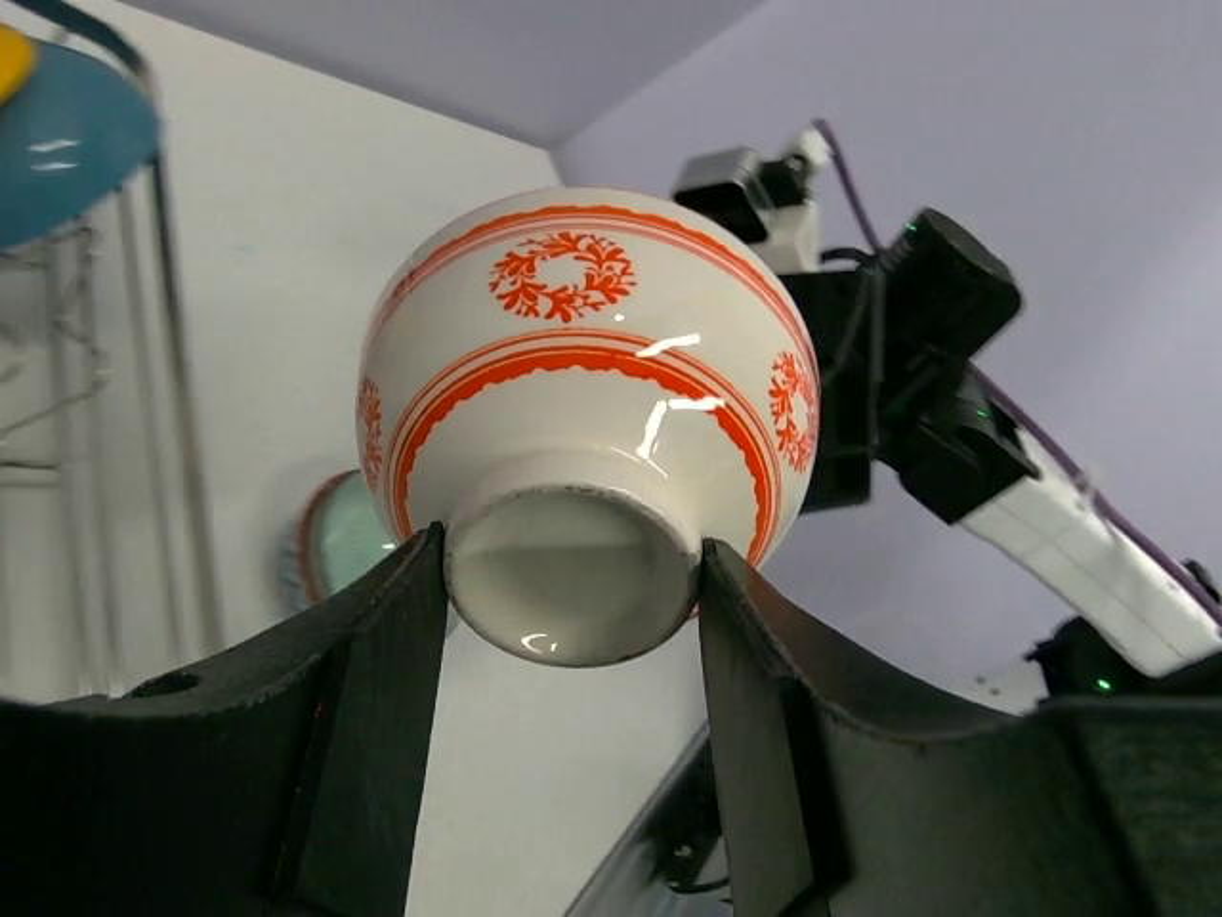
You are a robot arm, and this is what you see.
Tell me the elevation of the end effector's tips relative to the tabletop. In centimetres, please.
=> 31.8 cm.
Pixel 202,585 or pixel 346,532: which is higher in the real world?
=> Pixel 346,532.
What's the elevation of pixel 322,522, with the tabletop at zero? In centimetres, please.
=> 6.2 cm.
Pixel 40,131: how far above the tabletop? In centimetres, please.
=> 12.4 cm.
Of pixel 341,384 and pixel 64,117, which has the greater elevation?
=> Pixel 64,117.
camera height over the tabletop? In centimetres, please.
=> 40.3 cm.
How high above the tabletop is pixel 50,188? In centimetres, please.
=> 11.6 cm.
